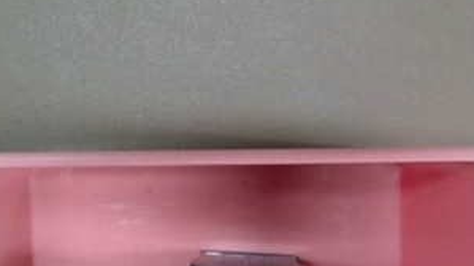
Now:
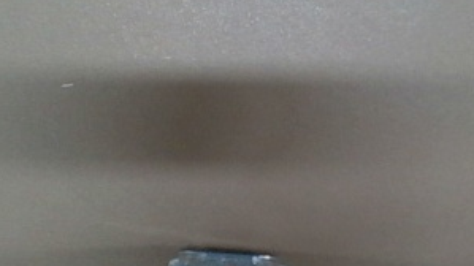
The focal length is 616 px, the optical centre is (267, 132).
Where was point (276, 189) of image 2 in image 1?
out of view
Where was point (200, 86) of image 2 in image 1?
out of view
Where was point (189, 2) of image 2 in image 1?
out of view
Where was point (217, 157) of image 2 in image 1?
out of view
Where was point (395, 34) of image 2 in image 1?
out of view
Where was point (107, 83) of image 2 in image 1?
out of view
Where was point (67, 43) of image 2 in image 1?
out of view
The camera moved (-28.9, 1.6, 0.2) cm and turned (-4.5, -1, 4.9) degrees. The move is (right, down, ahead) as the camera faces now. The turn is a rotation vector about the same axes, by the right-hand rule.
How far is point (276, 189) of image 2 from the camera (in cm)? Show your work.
Same point in image 1: out of view, so can't triangulate
Estimated depth ~ 20.5 cm
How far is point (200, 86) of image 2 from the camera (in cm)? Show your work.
Same point in image 1: out of view, so can't triangulate
Estimated depth ~ 19.9 cm
